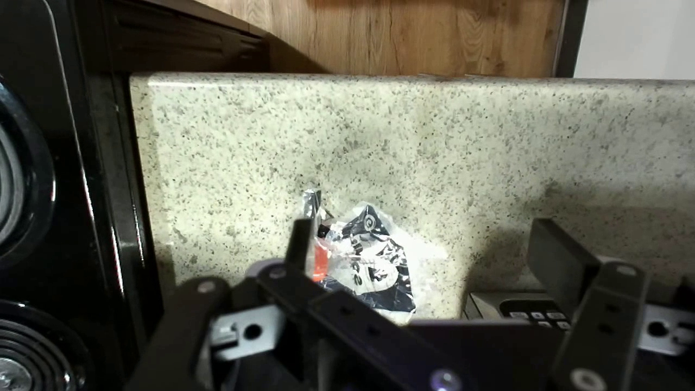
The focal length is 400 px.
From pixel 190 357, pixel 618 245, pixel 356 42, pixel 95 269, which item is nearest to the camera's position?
pixel 190 357

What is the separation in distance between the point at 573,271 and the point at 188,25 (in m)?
0.622

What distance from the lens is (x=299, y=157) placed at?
0.432m

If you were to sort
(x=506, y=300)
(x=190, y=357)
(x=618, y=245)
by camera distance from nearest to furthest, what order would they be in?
(x=190, y=357) < (x=506, y=300) < (x=618, y=245)

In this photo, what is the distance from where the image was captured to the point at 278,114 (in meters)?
0.416

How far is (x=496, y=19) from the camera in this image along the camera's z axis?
1.225 meters

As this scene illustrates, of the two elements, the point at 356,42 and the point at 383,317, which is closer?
the point at 383,317

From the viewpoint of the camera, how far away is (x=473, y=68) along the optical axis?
127.1cm

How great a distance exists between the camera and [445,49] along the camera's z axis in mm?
1245

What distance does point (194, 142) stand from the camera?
421mm

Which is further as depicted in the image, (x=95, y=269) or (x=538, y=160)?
(x=538, y=160)

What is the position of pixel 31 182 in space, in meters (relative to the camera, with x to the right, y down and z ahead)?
(-0.298, -0.013, 0.373)

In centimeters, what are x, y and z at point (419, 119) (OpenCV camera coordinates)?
(7.4, -8.2, 42.6)

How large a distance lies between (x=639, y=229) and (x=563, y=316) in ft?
0.549

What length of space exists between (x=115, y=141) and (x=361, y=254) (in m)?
0.263

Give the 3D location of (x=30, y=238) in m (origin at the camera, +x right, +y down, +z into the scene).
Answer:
(-0.314, 0.042, 0.392)

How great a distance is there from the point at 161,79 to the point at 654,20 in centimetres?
102.7

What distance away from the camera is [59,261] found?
0.403 metres

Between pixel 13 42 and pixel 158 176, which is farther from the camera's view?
pixel 158 176

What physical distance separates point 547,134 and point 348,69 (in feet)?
2.955

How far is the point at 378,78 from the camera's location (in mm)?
413

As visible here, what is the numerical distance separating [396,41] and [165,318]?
1.256m

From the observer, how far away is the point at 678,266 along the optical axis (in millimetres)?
503
